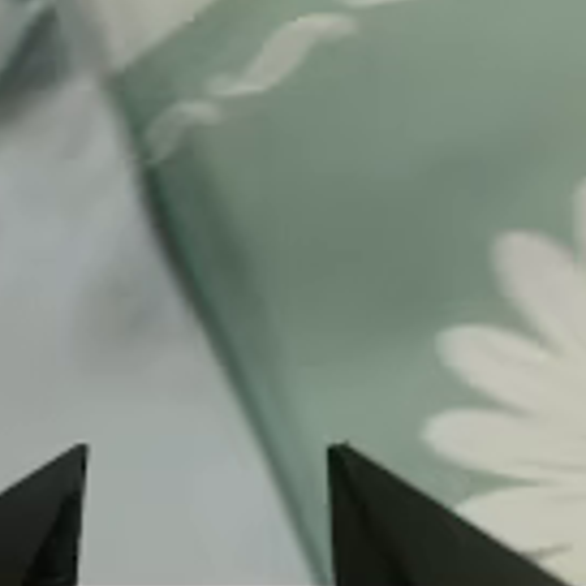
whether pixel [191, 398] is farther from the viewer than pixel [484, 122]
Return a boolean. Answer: true
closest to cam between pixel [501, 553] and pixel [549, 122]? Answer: pixel [501, 553]
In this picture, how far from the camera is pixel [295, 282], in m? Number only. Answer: 0.234
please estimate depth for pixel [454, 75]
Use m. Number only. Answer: 0.205
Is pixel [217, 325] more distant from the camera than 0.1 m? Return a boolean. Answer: true
